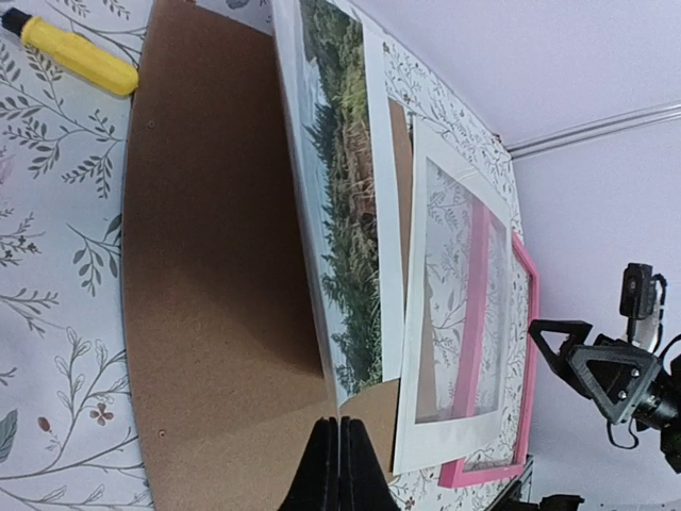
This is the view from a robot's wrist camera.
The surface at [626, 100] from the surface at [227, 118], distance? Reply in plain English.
Around 78.4 cm, point to point.

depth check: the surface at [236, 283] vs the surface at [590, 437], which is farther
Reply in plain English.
The surface at [590, 437] is further.

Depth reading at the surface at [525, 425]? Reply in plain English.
About 57.9 cm from the camera.

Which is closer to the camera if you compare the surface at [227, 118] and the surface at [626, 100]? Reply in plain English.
The surface at [227, 118] is closest.

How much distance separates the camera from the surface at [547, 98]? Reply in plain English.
It's about 58.5 cm away.

